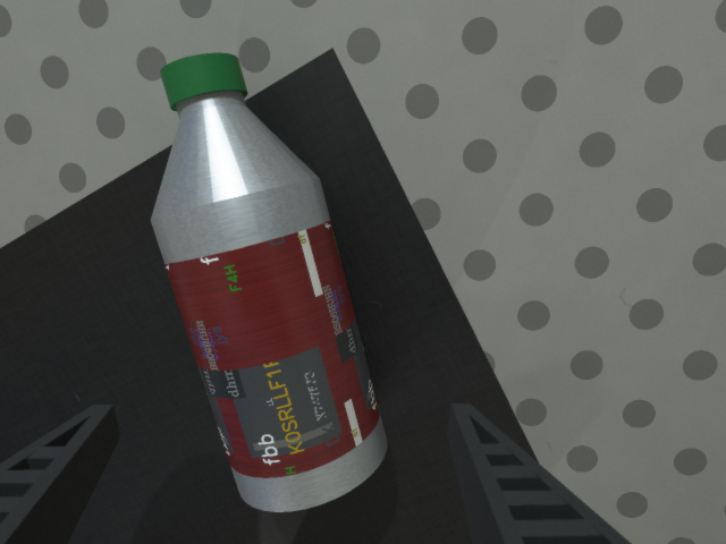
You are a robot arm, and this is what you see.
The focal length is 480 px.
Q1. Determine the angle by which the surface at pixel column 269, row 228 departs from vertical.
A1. 57°

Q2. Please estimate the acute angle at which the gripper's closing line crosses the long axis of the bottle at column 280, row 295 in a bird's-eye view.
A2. 75°

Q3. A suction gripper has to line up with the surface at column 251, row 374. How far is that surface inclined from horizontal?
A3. 0°

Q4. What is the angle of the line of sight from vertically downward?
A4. 14°

